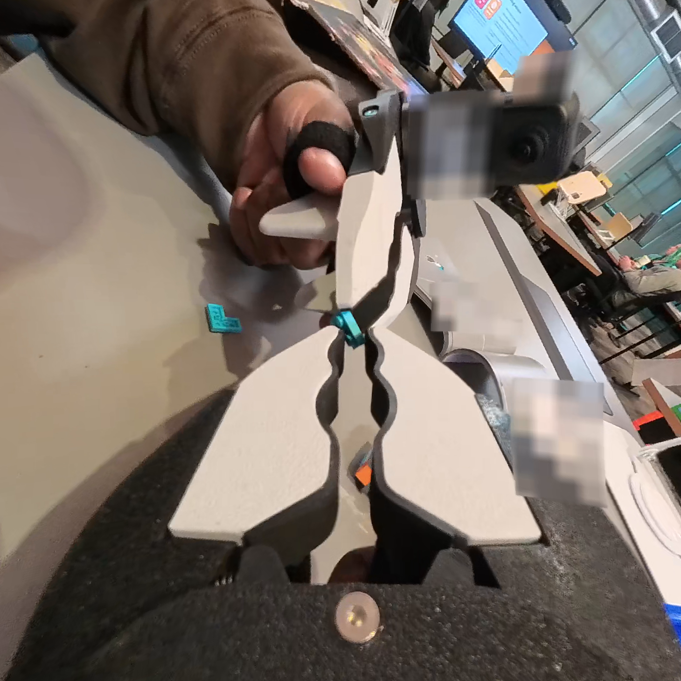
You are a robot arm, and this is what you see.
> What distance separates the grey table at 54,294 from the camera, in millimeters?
169 millimeters.
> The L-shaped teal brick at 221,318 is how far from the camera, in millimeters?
208 millimeters.
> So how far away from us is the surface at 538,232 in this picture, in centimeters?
490.5 centimeters.
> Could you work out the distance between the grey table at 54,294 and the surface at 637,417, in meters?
4.531 meters.
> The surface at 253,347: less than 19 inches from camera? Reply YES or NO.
YES.
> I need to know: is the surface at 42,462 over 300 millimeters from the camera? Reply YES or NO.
NO.
